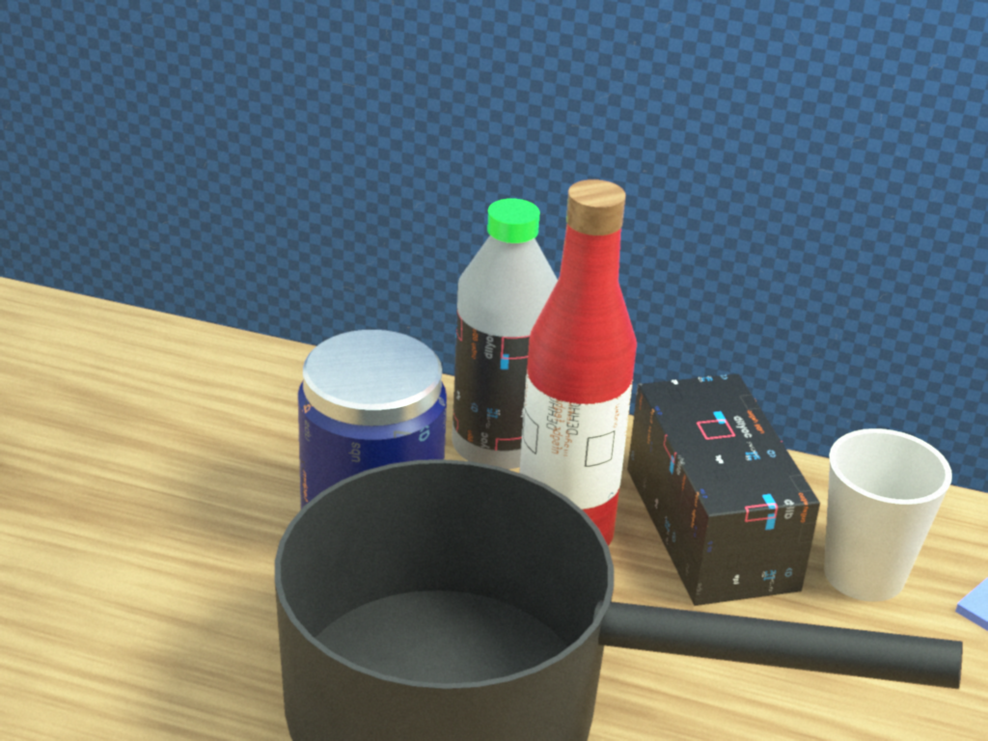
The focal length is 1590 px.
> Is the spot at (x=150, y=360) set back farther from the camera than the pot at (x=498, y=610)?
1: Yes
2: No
1: Yes
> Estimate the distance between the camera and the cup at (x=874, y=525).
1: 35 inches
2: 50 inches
1: 35 inches
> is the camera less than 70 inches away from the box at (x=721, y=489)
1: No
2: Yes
2: Yes
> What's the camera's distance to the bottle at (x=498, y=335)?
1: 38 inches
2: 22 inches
1: 38 inches
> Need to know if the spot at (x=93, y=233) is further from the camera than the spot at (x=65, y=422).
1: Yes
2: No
1: Yes
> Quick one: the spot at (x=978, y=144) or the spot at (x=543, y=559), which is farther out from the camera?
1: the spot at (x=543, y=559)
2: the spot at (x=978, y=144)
2: the spot at (x=978, y=144)
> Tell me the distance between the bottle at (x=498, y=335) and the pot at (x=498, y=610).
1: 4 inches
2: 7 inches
2: 7 inches
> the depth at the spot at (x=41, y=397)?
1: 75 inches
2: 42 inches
2: 42 inches
